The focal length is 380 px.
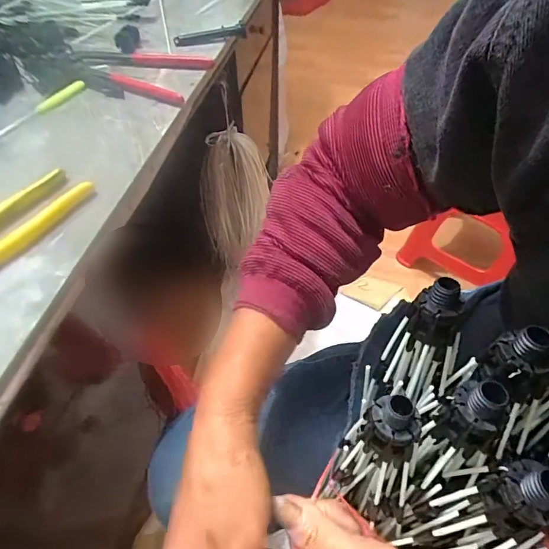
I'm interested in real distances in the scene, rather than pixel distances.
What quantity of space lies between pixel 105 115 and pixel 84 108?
34 mm

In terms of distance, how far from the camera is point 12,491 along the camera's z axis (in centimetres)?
83.8

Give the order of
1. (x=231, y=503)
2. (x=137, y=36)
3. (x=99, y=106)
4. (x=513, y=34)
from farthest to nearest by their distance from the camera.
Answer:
(x=137, y=36) > (x=99, y=106) > (x=231, y=503) > (x=513, y=34)

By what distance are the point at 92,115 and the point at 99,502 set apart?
880 millimetres

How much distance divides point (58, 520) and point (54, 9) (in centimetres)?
100.0

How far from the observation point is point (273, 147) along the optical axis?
3.944 feet

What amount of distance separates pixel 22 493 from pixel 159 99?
35.35 inches

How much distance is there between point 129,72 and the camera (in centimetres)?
48.7

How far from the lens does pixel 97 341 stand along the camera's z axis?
1091 millimetres

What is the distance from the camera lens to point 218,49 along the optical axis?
54.4cm

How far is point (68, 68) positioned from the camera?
482mm

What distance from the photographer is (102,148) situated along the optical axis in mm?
396

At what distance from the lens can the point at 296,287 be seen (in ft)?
0.874

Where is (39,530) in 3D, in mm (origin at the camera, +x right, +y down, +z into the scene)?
(-515, 560, 842)

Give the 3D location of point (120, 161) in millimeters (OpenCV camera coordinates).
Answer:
(-153, -112, 383)

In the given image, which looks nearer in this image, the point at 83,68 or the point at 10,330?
the point at 10,330

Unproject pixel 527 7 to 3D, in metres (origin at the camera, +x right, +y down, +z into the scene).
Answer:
(0.090, -0.094, 0.136)

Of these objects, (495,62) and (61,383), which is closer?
(495,62)

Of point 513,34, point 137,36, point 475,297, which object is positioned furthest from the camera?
point 137,36

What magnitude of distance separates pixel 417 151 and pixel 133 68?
0.428m

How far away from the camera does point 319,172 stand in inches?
11.21

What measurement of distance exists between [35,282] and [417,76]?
291mm
